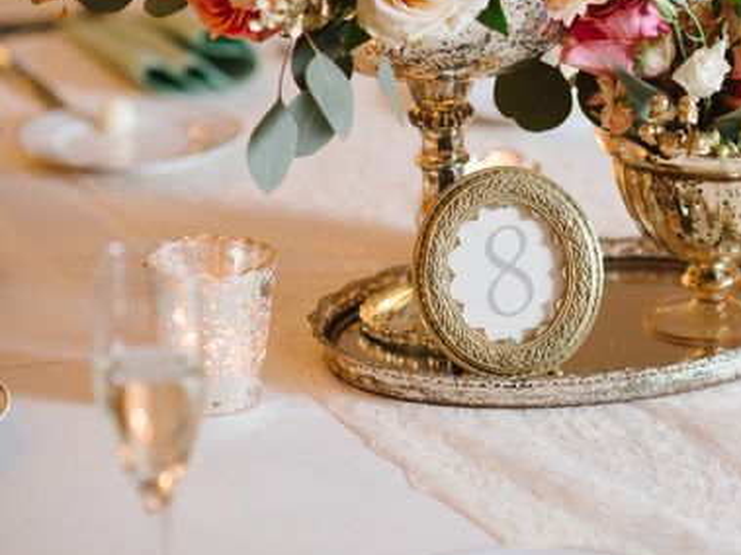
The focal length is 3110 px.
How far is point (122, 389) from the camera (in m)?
1.70
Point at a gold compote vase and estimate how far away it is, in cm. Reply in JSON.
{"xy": [444, 126], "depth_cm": 214.8}
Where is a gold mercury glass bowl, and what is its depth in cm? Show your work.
Position in the image: (714, 231)
Edge pixels: (708, 344), (718, 161)
Size in the image = √((718 − 708)² + (344 − 161)²) = 183 px
True size ≈ 12.6 cm
Distance = focal length × true size / size in the image = 3110 × 12.6 / 183 = 214.1 cm
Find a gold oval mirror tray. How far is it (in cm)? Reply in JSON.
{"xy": [591, 364], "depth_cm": 208.4}
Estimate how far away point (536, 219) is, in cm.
205.1
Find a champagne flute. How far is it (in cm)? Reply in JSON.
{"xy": [153, 434], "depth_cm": 168.6}
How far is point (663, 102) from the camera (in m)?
2.07
